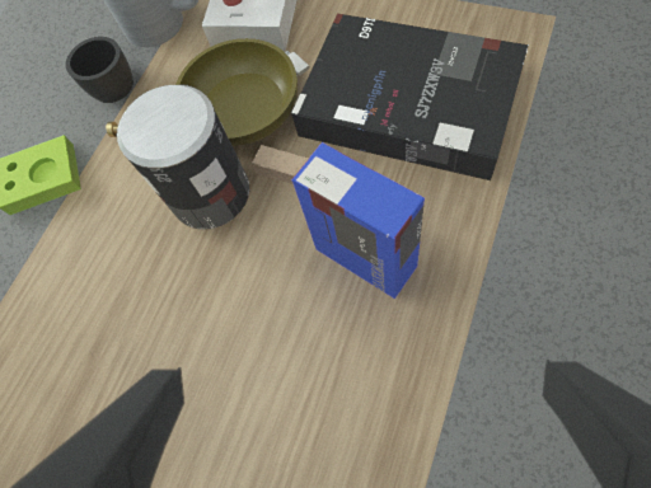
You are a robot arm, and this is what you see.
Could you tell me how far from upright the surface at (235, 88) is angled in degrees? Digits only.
90
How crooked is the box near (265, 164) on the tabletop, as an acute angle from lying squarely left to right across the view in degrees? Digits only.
22
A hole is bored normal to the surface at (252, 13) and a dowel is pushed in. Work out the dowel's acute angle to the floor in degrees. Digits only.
90
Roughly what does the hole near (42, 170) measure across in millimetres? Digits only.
28
